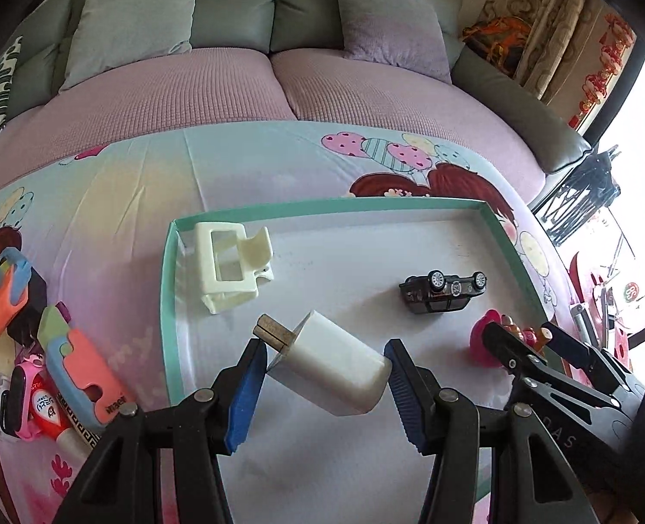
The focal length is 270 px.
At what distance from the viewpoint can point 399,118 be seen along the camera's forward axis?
40.2 centimetres

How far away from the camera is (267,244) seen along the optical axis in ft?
0.501

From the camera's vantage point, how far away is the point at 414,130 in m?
0.404

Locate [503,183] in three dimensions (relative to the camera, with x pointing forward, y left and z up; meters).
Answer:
(0.348, -0.297, 0.135)

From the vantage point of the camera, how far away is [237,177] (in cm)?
22.3

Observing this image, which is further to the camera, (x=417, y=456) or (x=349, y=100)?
(x=349, y=100)

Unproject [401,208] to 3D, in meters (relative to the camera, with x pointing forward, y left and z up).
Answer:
(0.217, -0.067, 0.046)

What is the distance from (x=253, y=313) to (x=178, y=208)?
0.113 m

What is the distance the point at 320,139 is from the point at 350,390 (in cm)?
27.3

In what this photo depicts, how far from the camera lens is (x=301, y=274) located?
18.5 cm

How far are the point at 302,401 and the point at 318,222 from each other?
128 millimetres

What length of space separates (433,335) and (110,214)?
0.288 m

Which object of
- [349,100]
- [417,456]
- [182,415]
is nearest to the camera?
[182,415]

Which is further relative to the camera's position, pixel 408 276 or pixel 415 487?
pixel 408 276

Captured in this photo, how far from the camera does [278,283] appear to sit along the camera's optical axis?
0.584ft

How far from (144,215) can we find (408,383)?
0.223 m

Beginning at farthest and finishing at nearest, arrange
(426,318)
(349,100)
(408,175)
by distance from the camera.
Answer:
(349,100), (408,175), (426,318)

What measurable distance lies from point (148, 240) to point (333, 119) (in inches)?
13.19

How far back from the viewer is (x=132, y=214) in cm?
18.2

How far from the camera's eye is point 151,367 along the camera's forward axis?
13.3 centimetres

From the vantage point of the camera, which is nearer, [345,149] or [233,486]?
[233,486]

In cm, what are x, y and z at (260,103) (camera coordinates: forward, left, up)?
(35.4, 9.7, 25.0)

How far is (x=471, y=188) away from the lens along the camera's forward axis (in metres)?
0.294
